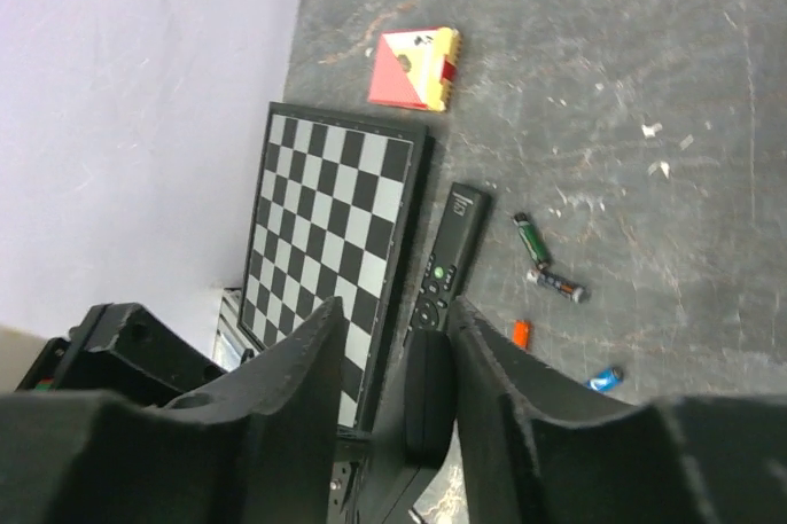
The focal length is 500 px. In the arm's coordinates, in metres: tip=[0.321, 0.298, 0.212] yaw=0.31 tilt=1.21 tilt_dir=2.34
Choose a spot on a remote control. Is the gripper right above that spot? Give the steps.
Remote control: at (466, 205)
Where the gripper would land: (669, 304)
Gap right in the picture ≈ -0.138 m
Gap up in the picture ≈ 0.076 m
Picture right, in the arm's axes = (cos(yaw), sin(yaw)) = (cos(0.31), sin(0.31)) = (0.952, 0.305)
Picture up, in the arm's axes = (-sin(yaw), cos(yaw)) = (-0.305, 0.952)
Move = gap right × picture right + gap up × picture up = -0.138 × (0.952, 0.305) + 0.076 × (-0.305, 0.952) = (-0.155, 0.030) m
Target = tip + move = (0.321, 0.298) + (-0.155, 0.030) = (0.166, 0.328) m
Distance to move = √((-0.155)² + 0.030²) = 0.158 m
Lined up (within 0.02 m)? 0.158 ≥ 0.02, so no
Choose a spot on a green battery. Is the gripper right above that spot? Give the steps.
Green battery: at (527, 231)
Where the gripper would land: (669, 304)
Gap right in the picture ≈ -0.089 m
Gap up in the picture ≈ 0.051 m
Picture right, in the arm's axes = (cos(yaw), sin(yaw)) = (cos(0.31), sin(0.31)) = (0.952, 0.305)
Picture up, in the arm's axes = (-sin(yaw), cos(yaw)) = (-0.305, 0.952)
Move = gap right × picture right + gap up × picture up = -0.089 × (0.952, 0.305) + 0.051 × (-0.305, 0.952) = (-0.100, 0.021) m
Target = tip + move = (0.321, 0.298) + (-0.100, 0.021) = (0.221, 0.319) m
Distance to move = √((-0.100)² + 0.021²) = 0.102 m
Lined up (within 0.02 m)? 0.102 ≥ 0.02, so no
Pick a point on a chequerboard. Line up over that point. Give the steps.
Chequerboard: at (337, 200)
Where the gripper would land: (669, 304)
Gap right in the picture ≈ -0.307 m
Gap up in the picture ≈ 0.108 m
Picture right, in the arm's axes = (cos(yaw), sin(yaw)) = (cos(0.31), sin(0.31)) = (0.952, 0.305)
Picture up, in the arm's axes = (-sin(yaw), cos(yaw)) = (-0.305, 0.952)
Move = gap right × picture right + gap up × picture up = -0.307 × (0.952, 0.305) + 0.108 × (-0.305, 0.952) = (-0.325, 0.009) m
Target = tip + move = (0.321, 0.298) + (-0.325, 0.009) = (-0.004, 0.307) m
Distance to move = √((-0.325)² + 0.009²) = 0.325 m
Already lined up (within 0.02 m)? 0.325 ≥ 0.02, so no
